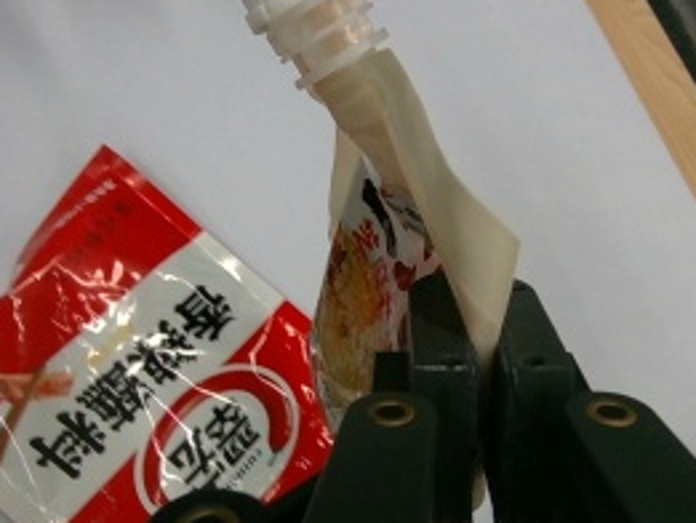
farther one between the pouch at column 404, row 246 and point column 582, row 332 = Point column 582, row 332
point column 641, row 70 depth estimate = 462 mm
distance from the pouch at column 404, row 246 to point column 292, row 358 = 215 mm
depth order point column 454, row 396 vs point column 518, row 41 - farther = Point column 518, row 41
